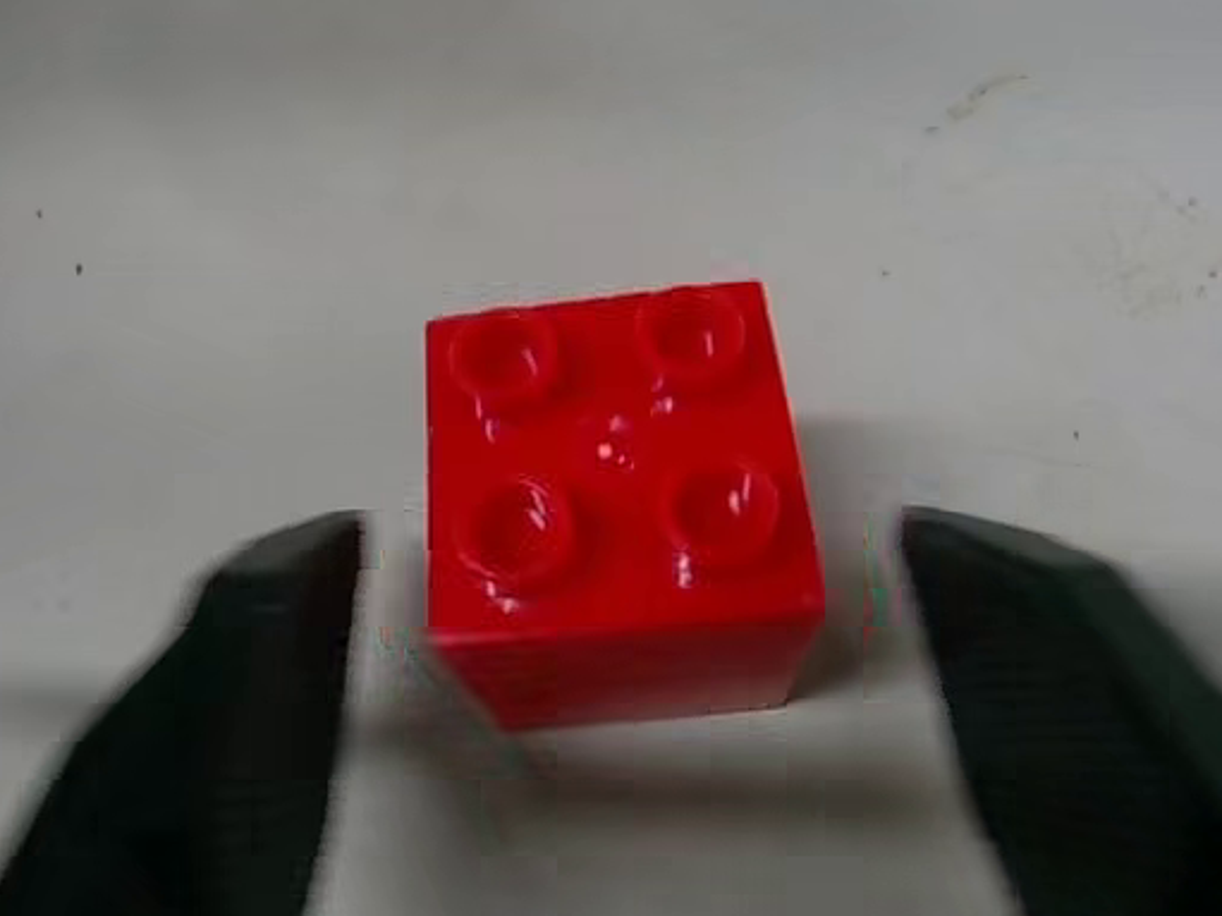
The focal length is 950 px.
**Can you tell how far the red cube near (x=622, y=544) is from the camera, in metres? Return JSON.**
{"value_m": 0.078}

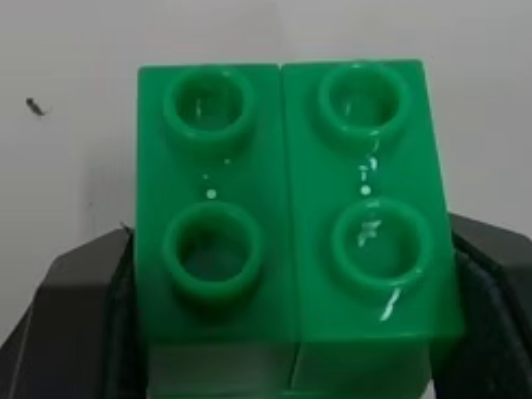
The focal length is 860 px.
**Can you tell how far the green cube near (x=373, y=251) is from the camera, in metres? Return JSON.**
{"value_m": 0.086}

